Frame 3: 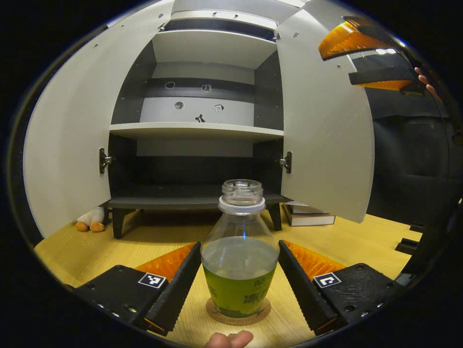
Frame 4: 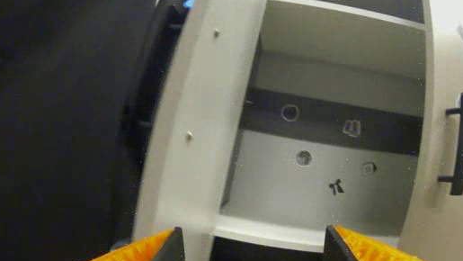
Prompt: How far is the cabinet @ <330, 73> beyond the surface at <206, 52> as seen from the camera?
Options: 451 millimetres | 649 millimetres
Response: 451 millimetres

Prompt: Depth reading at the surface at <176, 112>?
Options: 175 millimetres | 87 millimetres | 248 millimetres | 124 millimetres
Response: 175 millimetres

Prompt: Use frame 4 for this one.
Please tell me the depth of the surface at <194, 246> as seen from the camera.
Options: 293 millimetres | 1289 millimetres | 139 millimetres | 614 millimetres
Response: 293 millimetres

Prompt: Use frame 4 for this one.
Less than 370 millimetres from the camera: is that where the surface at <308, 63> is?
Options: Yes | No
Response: No

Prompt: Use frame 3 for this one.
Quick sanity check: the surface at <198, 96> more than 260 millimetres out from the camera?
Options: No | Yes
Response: Yes

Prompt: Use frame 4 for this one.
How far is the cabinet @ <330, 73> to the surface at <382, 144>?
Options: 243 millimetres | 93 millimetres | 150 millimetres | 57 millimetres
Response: 243 millimetres

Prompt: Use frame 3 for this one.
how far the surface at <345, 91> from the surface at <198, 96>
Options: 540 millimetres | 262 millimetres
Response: 540 millimetres

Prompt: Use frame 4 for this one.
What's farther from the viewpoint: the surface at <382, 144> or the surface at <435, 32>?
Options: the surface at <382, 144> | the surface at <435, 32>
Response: the surface at <382, 144>

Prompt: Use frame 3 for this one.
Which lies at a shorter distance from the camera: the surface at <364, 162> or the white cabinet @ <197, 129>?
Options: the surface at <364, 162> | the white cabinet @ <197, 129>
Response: the surface at <364, 162>

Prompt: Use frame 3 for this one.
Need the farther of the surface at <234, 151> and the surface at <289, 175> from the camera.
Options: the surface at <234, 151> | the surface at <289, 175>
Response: the surface at <234, 151>

